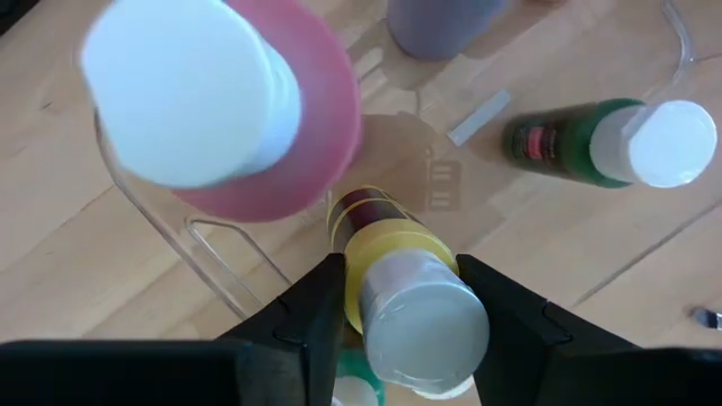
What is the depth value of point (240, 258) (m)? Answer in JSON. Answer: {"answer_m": 0.227}
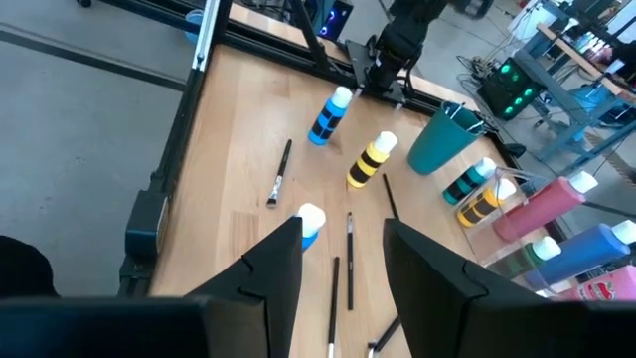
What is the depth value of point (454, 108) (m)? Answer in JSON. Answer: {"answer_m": 0.565}
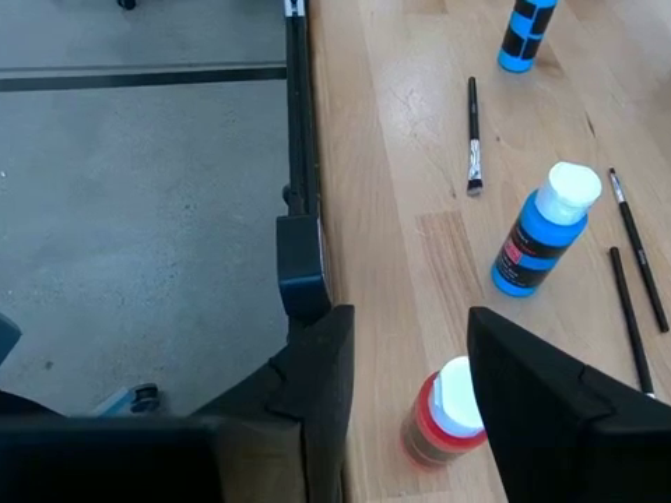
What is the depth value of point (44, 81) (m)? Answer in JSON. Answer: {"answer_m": 1.731}
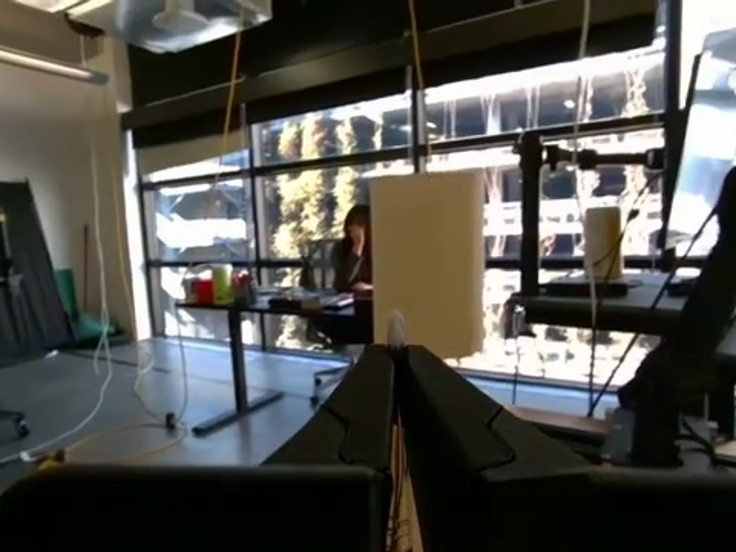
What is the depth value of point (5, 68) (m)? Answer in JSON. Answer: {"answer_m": 4.051}
